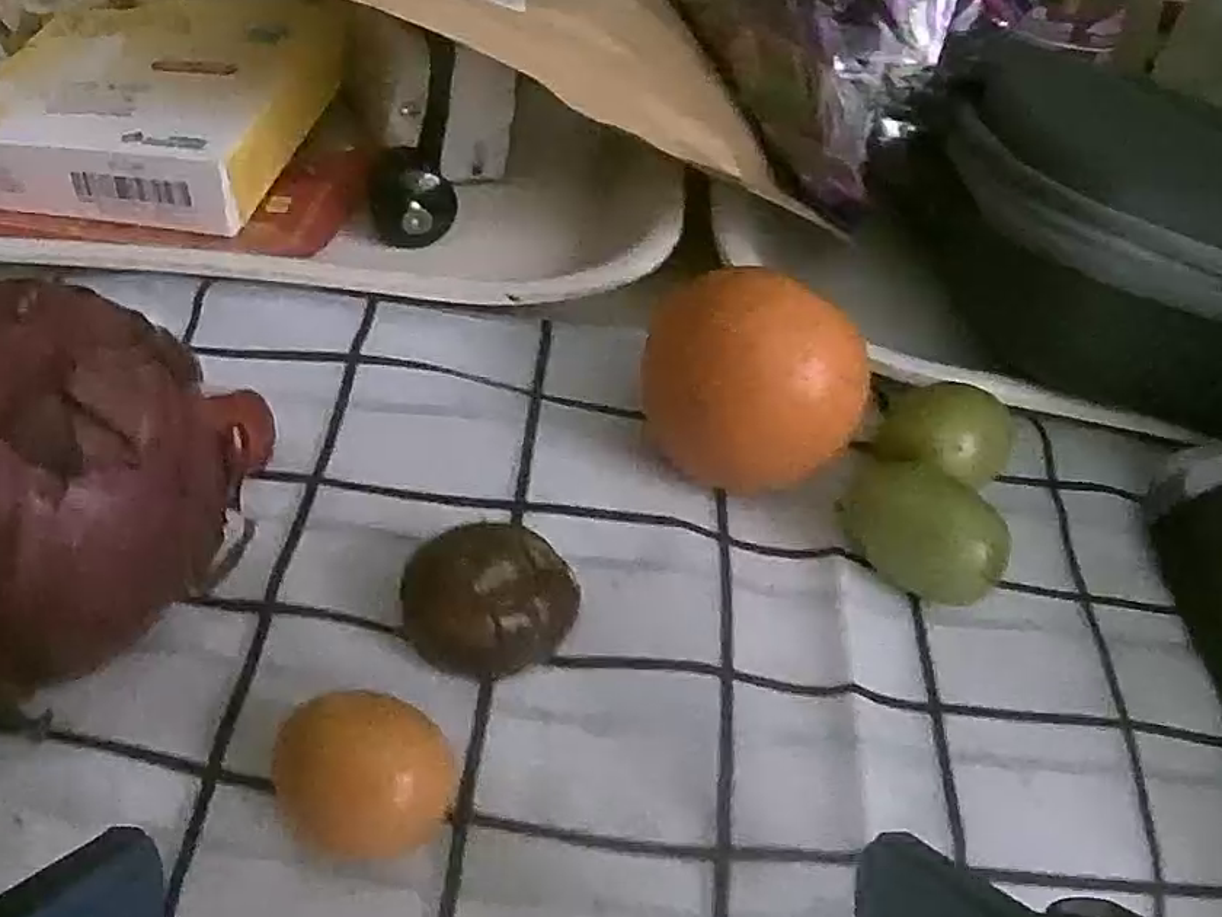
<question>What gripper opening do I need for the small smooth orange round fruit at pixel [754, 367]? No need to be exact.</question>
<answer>5 cm</answer>
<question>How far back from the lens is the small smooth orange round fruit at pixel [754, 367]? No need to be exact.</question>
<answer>22 cm</answer>
